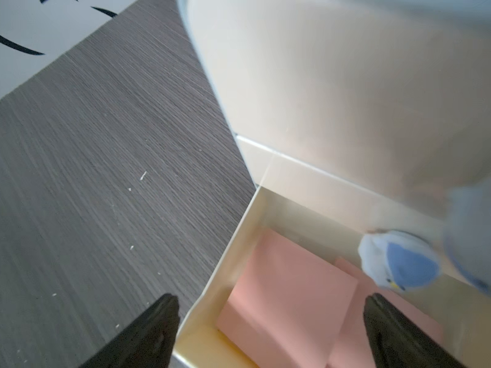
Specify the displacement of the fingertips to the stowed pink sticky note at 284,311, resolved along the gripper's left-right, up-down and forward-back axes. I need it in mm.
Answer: Travel 6 mm to the right, 50 mm down and 30 mm forward.
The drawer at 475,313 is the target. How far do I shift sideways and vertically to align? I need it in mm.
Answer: Go 139 mm to the right and 51 mm down.
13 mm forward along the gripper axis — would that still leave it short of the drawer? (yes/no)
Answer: Yes
